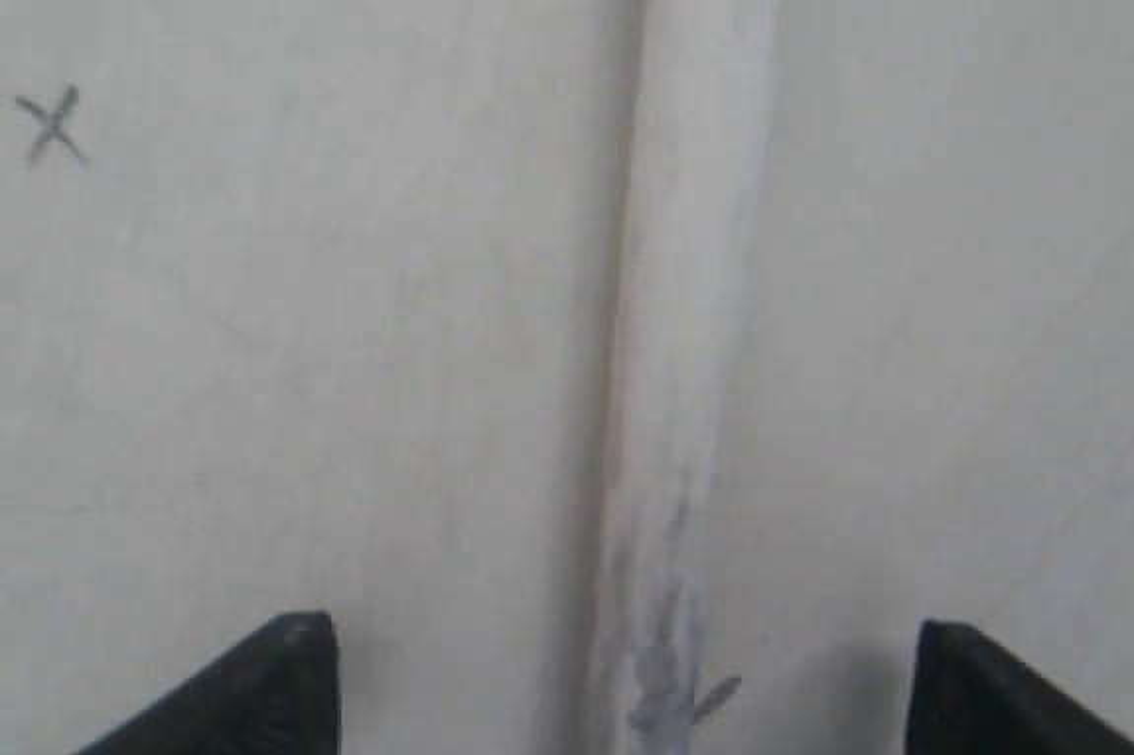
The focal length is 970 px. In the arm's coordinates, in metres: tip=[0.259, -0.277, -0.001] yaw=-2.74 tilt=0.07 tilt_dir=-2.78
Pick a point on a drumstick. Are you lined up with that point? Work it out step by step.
Drumstick: pixel (671, 495)
Where the gripper would land: (641, 688)
Error right in the image ≈ 0.003 m
Error up in the image ≈ 0.025 m
Image right, in the arm's axes = (cos(yaw), sin(yaw)) = (cos(-2.74), sin(-2.74)) = (-0.920, -0.391)
Image up, in the arm's axes = (-sin(yaw), cos(yaw)) = (0.391, -0.920)
Move = error right × image right + error up × image up = 0.003 × (-0.920, -0.391) + 0.025 × (0.391, -0.920) = (0.007, -0.024) m
Target = tip + move = (0.259, -0.277) + (0.007, -0.024) = (0.266, -0.301) m
Length of the move = √(0.007² + (-0.024)²) = 0.025 m
Lined up (within 0.02 m)? 0.025 ≥ 0.02, so no
